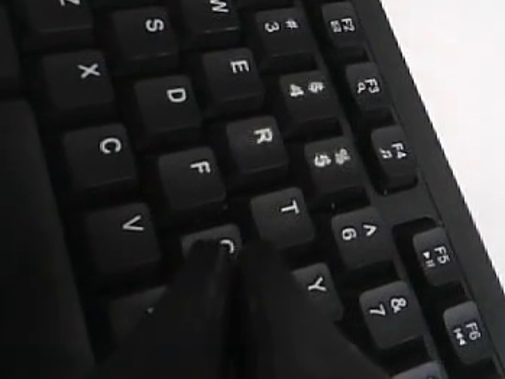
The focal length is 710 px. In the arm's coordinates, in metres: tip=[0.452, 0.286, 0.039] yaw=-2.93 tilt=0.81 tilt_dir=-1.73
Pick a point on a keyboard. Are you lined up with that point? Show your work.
Keyboard: pixel (112, 51)
Going straight down, the gripper lands at: (172, 345)
Offset right in the picture ≈ -0.017 m
Offset up in the picture ≈ 0.066 m
Picture right, in the arm's axes = (cos(yaw), sin(yaw)) = (cos(-2.93), sin(-2.93)) = (-0.978, -0.210)
Picture up, in the arm's axes = (-sin(yaw), cos(yaw)) = (0.210, -0.978)
Move = offset right · picture right + offset up · picture up = -0.017 · (-0.978, -0.210) + 0.066 · (0.210, -0.978) = (0.030, -0.061) m
New position = tip + move = (0.452, 0.286) + (0.030, -0.061) = (0.482, 0.225) m
Length of the move = √(0.030² + (-0.061)²) = 0.068 m
Lined up (within 0.02 m)? 0.068 ≥ 0.02, so no
